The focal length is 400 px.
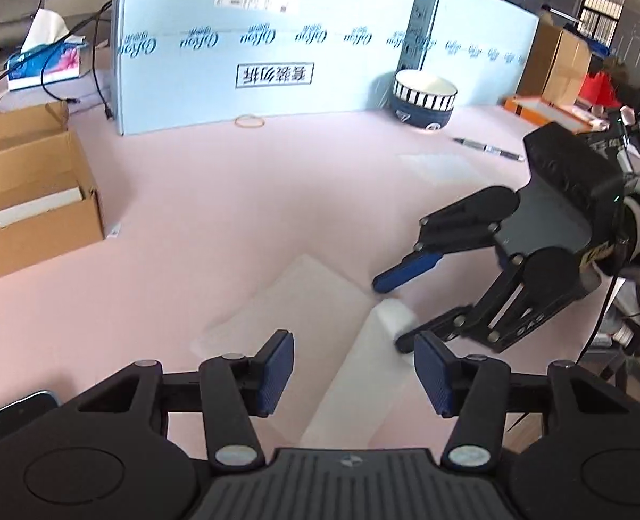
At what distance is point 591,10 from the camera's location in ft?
14.005

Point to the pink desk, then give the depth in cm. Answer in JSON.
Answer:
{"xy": [244, 197], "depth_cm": 41.5}

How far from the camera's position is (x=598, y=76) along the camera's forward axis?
1.349 m

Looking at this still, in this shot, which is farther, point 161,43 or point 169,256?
point 161,43

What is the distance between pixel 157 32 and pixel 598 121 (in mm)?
1518

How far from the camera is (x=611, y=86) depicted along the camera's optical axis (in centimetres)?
132.6

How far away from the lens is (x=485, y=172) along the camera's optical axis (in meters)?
0.564

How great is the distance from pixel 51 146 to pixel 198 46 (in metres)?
0.236

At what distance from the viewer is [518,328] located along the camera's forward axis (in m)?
0.240

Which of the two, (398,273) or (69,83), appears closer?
(398,273)

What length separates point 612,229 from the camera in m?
0.234

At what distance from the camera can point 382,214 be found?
16.88 inches

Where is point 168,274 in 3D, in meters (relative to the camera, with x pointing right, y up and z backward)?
(-0.124, -0.013, -0.312)

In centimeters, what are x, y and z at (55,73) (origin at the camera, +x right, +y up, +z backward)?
(-46.6, 31.3, -52.2)

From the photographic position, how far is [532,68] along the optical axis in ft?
3.504

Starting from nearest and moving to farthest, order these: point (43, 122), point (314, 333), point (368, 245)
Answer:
point (314, 333)
point (368, 245)
point (43, 122)

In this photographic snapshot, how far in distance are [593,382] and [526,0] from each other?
23.737 ft

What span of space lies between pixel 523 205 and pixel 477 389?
0.245 m
